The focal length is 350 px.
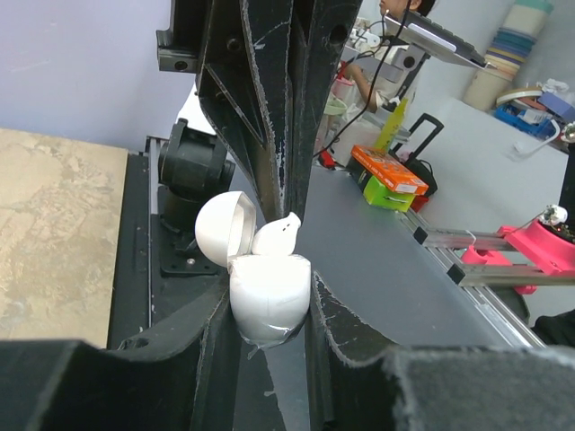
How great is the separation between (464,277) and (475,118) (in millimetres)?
2095

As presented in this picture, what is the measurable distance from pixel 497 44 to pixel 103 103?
2.506m

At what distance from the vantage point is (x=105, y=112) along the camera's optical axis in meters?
0.643

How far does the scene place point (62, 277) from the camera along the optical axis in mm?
372

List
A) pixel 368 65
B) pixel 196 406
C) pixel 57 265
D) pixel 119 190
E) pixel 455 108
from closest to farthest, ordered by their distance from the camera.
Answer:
1. pixel 196 406
2. pixel 57 265
3. pixel 119 190
4. pixel 368 65
5. pixel 455 108

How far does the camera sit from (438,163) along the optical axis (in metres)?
2.556

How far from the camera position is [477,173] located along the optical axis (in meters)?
2.265

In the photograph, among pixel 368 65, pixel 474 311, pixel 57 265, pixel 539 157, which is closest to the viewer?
pixel 57 265

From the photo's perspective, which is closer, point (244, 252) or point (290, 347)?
point (244, 252)

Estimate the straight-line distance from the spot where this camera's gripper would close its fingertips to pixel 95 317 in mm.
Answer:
283

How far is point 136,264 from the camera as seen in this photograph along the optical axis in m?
0.427

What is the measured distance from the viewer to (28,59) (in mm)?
560

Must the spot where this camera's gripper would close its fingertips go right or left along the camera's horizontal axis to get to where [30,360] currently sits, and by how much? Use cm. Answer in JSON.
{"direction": "left", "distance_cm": 1.6}

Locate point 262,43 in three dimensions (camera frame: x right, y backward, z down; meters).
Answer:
(-0.011, -0.122, -0.061)

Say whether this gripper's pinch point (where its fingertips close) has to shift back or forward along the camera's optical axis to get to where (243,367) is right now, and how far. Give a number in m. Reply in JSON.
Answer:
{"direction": "forward", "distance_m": 0.199}

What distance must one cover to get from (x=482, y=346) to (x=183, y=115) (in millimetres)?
518

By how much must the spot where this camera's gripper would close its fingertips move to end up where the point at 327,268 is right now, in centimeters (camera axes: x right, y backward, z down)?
(6.1, -39.0, 5.2)

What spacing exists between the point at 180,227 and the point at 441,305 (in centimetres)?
41.9

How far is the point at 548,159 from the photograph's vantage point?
1901mm

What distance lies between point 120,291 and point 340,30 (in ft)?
1.190

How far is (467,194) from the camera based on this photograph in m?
2.317

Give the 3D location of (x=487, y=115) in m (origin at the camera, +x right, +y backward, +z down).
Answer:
(1.260, -2.252, -0.669)

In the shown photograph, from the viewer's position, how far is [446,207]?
247.1 cm

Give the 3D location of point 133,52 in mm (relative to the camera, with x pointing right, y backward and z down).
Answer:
(-277, -601, -287)

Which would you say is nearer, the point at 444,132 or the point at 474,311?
the point at 474,311

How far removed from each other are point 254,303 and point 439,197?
2667 mm

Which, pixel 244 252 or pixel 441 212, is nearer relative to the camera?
pixel 244 252
